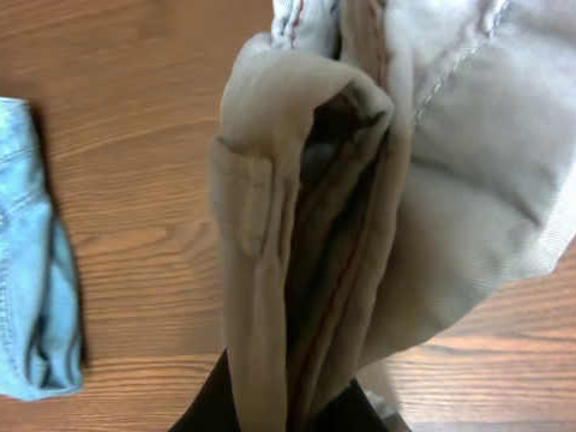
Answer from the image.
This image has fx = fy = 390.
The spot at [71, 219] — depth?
37.7 cm

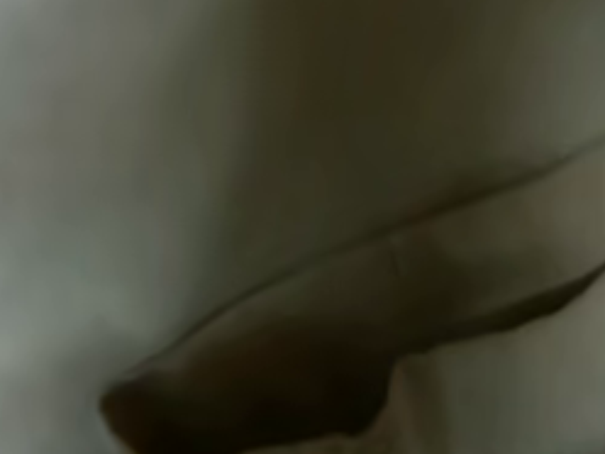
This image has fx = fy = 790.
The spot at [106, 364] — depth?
10.1 cm

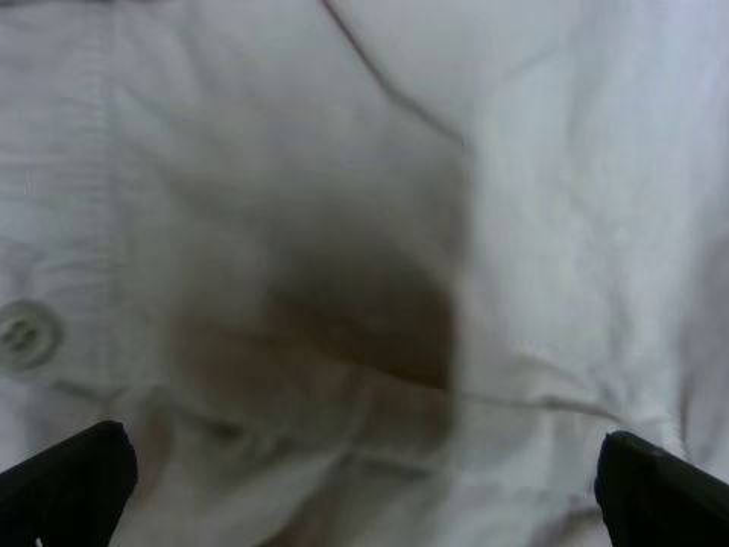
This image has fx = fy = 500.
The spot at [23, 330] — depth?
13.6 cm

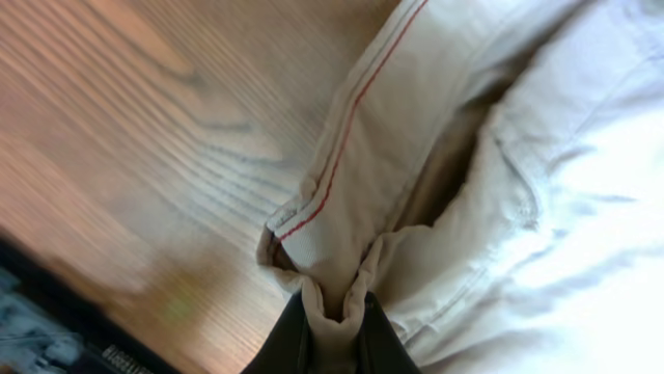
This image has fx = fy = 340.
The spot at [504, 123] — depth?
15.8 cm

